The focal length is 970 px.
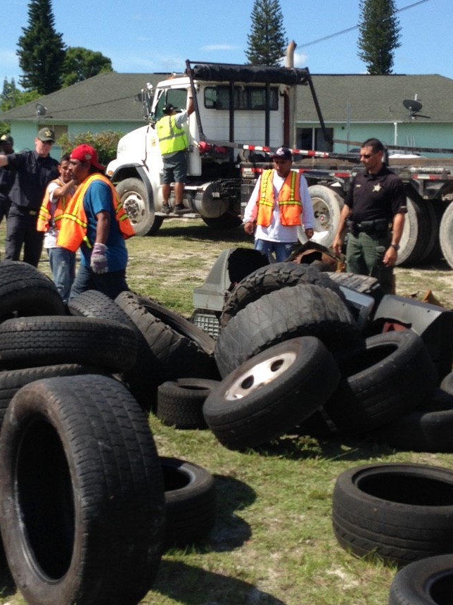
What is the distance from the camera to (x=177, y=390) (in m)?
6.41

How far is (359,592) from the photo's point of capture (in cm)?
419

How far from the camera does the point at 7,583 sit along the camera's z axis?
163 inches

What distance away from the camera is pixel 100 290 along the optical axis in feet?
25.2

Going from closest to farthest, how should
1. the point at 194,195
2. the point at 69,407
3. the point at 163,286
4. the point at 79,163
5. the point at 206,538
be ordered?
the point at 69,407 → the point at 206,538 → the point at 79,163 → the point at 163,286 → the point at 194,195

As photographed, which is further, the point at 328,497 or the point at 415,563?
the point at 328,497

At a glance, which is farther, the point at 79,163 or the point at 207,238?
the point at 207,238

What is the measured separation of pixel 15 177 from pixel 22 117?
146 feet

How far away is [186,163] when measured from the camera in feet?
55.0

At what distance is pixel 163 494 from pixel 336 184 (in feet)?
36.4

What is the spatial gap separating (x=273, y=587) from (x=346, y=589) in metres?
0.30

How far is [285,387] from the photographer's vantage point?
5449mm

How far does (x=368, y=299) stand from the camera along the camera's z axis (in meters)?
7.48

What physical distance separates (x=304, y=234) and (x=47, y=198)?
108 inches

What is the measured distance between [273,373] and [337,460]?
632mm

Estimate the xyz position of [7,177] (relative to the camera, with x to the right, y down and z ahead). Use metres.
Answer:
(-2.69, -1.52, 11.68)

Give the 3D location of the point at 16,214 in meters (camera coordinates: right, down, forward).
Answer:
(-2.49, -1.04, 11.32)

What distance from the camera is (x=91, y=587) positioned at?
3523mm

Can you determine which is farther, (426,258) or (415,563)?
(426,258)

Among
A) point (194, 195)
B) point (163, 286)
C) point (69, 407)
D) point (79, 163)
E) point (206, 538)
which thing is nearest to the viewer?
point (69, 407)

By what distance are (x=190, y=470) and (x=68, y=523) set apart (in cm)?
88

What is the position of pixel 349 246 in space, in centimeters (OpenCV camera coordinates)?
(114, -52, 905)

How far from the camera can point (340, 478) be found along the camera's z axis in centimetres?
476
